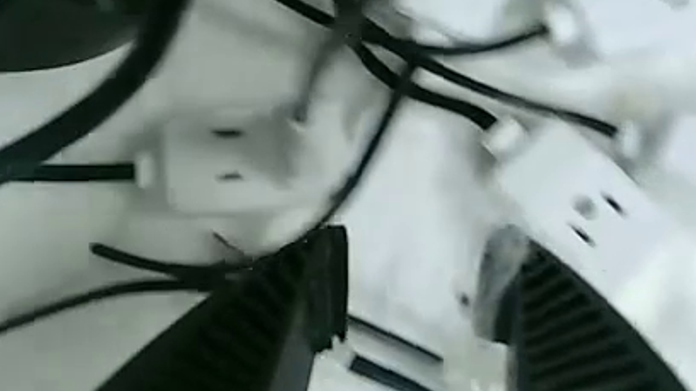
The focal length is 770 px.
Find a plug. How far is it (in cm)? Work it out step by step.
Location: (565, 192)
Opposite edges: (493, 129), (645, 263)
Apparent size = sqrt((645 - 493)^2 + (263 - 129)^2) = 203 px
Real size: about 5.3 cm
Distance from the camera = focal length * real size / apparent size = 770 * 5.3 / 203 = 20.1 cm
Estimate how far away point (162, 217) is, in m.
0.215
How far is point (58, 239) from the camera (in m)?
0.213
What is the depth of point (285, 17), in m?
0.226
